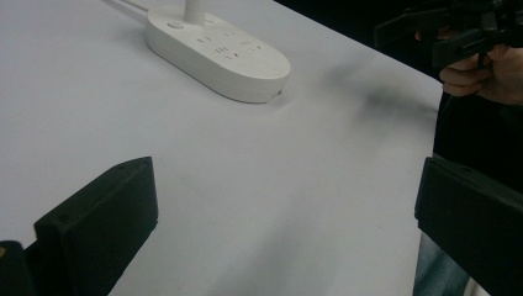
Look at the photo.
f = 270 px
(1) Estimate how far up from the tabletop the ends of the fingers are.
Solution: Roughly 0.077 metres.
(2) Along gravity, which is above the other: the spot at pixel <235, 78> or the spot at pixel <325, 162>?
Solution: The spot at pixel <235, 78>.
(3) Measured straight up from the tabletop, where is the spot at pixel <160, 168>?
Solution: Roughly 0.000 metres.
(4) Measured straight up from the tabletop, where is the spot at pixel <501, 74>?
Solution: Roughly 0.087 metres.
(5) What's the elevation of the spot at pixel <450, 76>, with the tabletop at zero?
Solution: Roughly 0.064 metres.
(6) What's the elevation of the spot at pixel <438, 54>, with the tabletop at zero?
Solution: Roughly 0.099 metres.
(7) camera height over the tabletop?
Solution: Roughly 0.154 metres.
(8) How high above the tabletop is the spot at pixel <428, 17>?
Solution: Roughly 0.112 metres.
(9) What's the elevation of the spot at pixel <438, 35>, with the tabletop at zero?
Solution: Roughly 0.098 metres.
